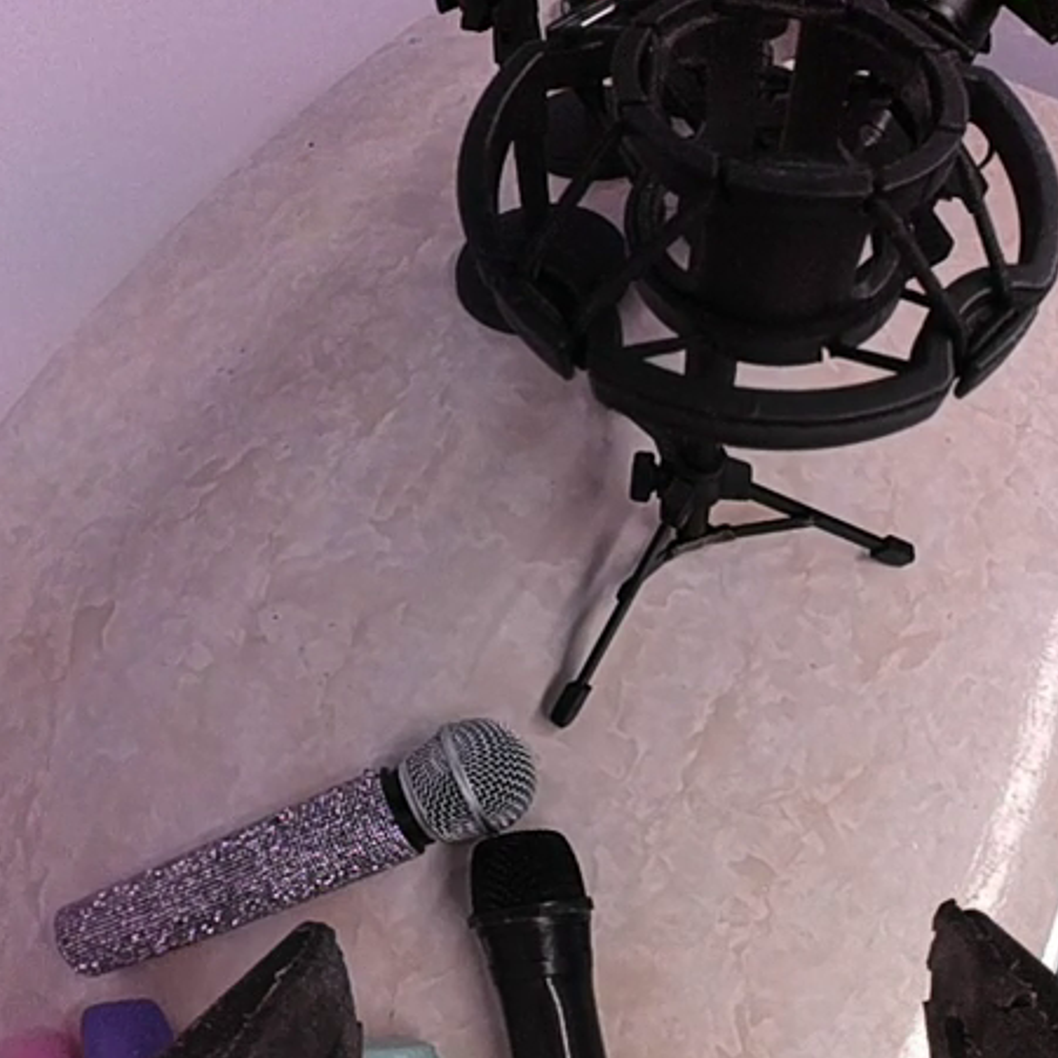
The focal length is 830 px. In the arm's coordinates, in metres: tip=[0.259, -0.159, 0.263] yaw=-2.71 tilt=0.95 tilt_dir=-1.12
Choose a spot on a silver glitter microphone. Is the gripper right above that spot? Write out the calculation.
Silver glitter microphone: pixel (465, 787)
Going straight down, the gripper lands at: (656, 964)
Offset right in the picture ≈ -0.072 m
Offset up in the picture ≈ 0.068 m
Picture right, in the arm's axes = (cos(yaw), sin(yaw)) = (cos(-2.71), sin(-2.71)) = (-0.908, -0.418)
Picture up, in the arm's axes = (-sin(yaw), cos(yaw)) = (0.418, -0.908)
Move = offset right × picture right + offset up × picture up = -0.072 × (-0.908, -0.418) + 0.068 × (0.418, -0.908) = (0.094, -0.032) m
Target = tip + move = (0.259, -0.159) + (0.094, -0.032) = (0.353, -0.191) m
Distance to move = √(0.094² + (-0.032)²) = 0.099 m
Lined up (within 0.02 m)? 0.099 ≥ 0.02, so no
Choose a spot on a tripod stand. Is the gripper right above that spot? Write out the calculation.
Tripod stand: pixel (693, 472)
Going straight down, the gripper lands at: (656, 964)
Offset right in the picture ≈ 0.020 m
Offset up in the picture ≈ 0.190 m
Picture right, in the arm's axes = (cos(yaw), sin(yaw)) = (cos(-2.71), sin(-2.71)) = (-0.908, -0.418)
Picture up, in the arm's axes = (-sin(yaw), cos(yaw)) = (0.418, -0.908)
Move = offset right × picture right + offset up × picture up = 0.020 × (-0.908, -0.418) + 0.190 × (0.418, -0.908) = (0.061, -0.181) m
Target = tip + move = (0.259, -0.159) + (0.061, -0.181) = (0.320, -0.340) m
Distance to move = √(0.061² + (-0.181)²) = 0.191 m
Lined up (within 0.02 m)? 0.191 ≥ 0.02, so no
